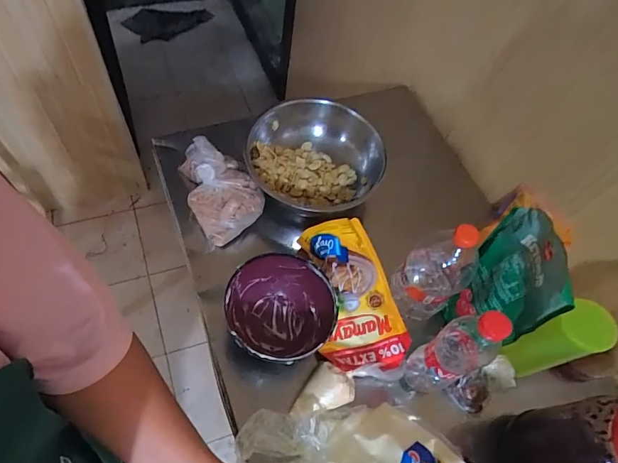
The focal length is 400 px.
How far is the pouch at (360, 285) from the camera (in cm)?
66.3
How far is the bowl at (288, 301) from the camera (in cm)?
62.4
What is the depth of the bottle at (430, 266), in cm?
61.1
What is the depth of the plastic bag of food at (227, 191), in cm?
71.3
